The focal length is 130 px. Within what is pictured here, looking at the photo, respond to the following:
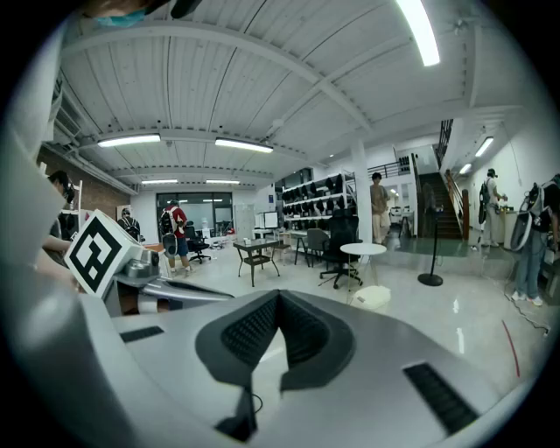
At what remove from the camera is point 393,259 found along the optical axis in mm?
2094

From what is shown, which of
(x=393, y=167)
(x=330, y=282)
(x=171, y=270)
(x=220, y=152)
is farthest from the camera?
(x=393, y=167)

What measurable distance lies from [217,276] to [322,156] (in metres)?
3.807

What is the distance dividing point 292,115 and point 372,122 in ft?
5.546

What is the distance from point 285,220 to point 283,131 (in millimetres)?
2280

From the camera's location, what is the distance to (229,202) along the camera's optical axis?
17.329 ft

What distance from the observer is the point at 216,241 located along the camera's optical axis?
5.103 metres

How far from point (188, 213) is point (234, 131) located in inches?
153.80

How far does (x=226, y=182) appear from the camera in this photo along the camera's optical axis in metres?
4.685

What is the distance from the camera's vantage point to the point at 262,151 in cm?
330.6

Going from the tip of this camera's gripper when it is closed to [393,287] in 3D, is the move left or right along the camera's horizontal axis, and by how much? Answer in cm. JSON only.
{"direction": "right", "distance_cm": 157.5}

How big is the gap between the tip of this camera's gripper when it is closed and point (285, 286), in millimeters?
2023

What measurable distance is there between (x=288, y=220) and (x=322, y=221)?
3.854 feet

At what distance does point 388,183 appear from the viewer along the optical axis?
6139 mm

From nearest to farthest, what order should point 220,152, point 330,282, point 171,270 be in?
point 330,282 < point 171,270 < point 220,152

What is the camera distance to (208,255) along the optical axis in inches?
153.96

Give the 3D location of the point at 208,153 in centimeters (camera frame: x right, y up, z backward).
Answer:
(-192.4, 194.4, -297.9)

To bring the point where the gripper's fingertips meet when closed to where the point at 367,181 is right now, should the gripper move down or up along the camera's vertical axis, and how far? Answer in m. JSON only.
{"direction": "up", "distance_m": 0.999}

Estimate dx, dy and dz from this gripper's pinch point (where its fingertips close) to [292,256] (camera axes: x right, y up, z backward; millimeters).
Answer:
(296, -724, -3300)

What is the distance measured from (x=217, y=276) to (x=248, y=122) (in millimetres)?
3033

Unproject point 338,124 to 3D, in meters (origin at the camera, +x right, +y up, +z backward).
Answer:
(1.168, 2.121, -2.219)

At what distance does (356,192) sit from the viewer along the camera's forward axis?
251.9 cm

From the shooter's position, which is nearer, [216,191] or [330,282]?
[330,282]

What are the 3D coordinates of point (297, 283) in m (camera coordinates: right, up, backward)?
(0.258, -0.888, -2.003)

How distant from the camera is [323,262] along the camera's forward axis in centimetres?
277.6

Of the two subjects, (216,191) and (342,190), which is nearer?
(342,190)
